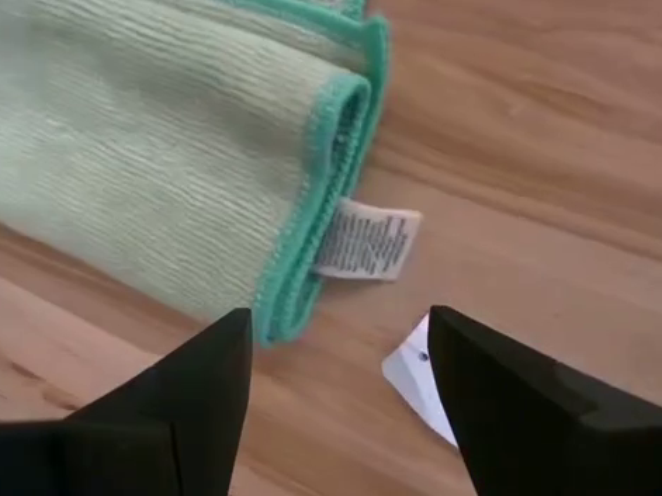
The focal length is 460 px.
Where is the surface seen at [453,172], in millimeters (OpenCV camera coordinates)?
(33, -21, 126)

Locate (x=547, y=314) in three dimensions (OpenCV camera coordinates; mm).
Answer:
(60, 18, 129)

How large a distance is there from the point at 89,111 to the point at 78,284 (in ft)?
0.257

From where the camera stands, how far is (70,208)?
0.143 metres

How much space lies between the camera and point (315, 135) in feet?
0.377

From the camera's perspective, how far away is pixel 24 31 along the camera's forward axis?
0.137m

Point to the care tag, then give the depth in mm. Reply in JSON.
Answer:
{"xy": [367, 240], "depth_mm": 136}

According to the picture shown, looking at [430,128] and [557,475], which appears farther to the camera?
[430,128]

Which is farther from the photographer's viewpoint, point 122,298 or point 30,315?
point 30,315

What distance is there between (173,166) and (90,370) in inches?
4.57

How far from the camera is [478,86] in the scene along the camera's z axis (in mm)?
118

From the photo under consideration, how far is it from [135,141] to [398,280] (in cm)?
9.1

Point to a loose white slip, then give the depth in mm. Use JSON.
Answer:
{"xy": [419, 374], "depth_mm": 147}

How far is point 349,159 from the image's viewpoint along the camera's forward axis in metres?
0.124

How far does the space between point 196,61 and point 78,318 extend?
127 millimetres

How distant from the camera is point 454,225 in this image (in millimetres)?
130

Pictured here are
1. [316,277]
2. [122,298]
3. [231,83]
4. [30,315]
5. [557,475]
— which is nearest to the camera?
[557,475]

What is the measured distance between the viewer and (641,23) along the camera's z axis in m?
0.105

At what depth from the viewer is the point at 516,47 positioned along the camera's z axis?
0.113m
